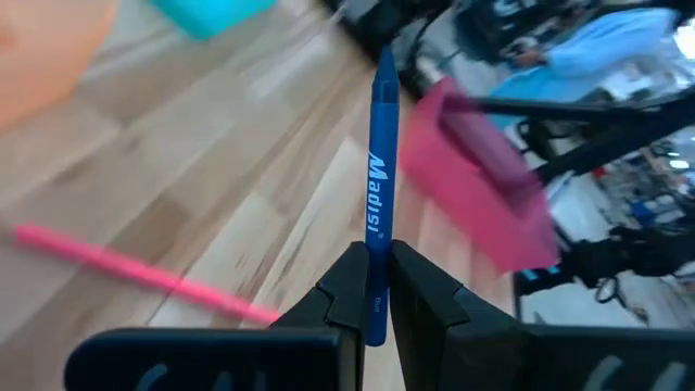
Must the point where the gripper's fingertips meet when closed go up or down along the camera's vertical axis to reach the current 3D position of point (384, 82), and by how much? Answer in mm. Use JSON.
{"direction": "up", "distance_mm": 50}

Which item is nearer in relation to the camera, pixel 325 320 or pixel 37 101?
pixel 325 320

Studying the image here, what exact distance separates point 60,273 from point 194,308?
2.68 inches

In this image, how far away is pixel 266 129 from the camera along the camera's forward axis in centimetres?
31.0

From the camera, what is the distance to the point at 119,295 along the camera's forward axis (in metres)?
0.184

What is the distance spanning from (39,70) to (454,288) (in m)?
0.259

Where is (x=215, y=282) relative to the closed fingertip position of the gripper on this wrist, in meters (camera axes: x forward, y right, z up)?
(0.111, -0.095, -0.034)

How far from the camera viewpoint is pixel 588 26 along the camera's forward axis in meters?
1.741

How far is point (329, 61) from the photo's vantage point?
43.6 centimetres

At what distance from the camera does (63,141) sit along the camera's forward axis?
0.199 metres

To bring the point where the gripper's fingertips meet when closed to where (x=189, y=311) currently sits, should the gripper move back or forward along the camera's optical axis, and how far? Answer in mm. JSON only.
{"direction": "forward", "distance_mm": 94}

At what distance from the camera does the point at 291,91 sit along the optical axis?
0.358m

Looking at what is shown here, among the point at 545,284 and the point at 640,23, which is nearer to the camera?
the point at 545,284

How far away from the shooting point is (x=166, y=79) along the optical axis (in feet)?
0.869

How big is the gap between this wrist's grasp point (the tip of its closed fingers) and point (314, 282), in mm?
171

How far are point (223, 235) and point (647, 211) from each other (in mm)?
5960

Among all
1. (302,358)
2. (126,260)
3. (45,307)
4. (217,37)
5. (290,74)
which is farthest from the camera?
(290,74)

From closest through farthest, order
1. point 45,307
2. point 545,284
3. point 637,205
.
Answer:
1. point 45,307
2. point 545,284
3. point 637,205

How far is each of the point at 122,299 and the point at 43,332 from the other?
0.033 m

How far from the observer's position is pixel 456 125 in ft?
1.818

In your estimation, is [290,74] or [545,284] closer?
[290,74]

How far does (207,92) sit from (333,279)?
257mm

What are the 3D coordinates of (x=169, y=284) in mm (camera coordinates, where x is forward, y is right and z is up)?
(199, -103, -49)

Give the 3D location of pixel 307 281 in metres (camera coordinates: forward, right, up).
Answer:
(0.266, -0.032, -0.063)

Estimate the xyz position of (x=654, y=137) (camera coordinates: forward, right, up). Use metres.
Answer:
(0.479, 0.419, 0.085)

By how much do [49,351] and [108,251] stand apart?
0.169ft

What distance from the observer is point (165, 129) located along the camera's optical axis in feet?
0.807
